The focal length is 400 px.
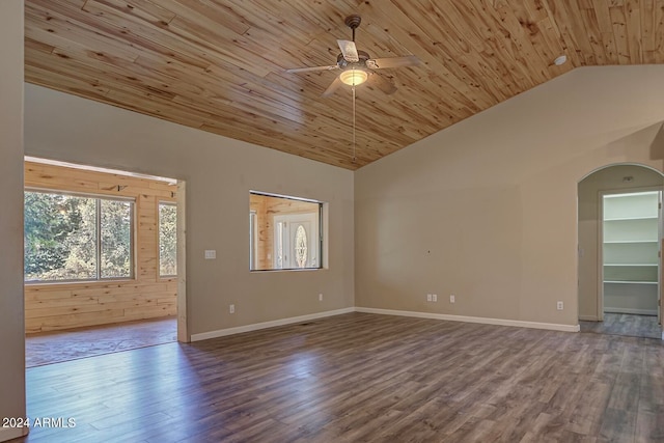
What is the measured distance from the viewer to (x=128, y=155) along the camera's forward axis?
4562mm

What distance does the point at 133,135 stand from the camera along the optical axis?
15.1ft

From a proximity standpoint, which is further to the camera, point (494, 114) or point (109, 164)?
point (494, 114)

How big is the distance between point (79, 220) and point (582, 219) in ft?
27.3

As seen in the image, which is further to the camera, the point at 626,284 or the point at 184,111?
the point at 626,284

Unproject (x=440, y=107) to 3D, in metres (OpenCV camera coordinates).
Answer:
(1.60, -1.69, 5.98)

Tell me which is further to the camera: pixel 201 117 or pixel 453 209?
pixel 453 209

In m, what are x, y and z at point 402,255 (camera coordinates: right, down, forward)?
(1.24, 0.61, 7.17)

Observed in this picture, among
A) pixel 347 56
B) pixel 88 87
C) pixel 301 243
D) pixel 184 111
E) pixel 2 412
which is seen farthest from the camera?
pixel 301 243

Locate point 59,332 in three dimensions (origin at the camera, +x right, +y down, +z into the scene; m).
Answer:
(-3.99, 1.63, 5.93)

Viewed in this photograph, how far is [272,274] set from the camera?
6.20m

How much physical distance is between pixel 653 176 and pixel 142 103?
746cm

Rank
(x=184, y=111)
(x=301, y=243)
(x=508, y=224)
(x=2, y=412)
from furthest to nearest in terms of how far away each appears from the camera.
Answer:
(x=301, y=243)
(x=508, y=224)
(x=184, y=111)
(x=2, y=412)

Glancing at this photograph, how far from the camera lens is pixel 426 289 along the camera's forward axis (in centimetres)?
686

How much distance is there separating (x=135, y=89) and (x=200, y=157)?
4.17 ft

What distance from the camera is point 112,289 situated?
268 inches

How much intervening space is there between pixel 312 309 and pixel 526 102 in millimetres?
4716

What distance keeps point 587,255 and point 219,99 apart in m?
6.17

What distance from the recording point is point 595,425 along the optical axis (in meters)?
2.64

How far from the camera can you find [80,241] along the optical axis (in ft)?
21.8

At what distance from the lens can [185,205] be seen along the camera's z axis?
512 centimetres

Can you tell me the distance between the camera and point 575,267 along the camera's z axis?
18.6 ft

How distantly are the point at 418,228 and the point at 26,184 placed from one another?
6.17 meters
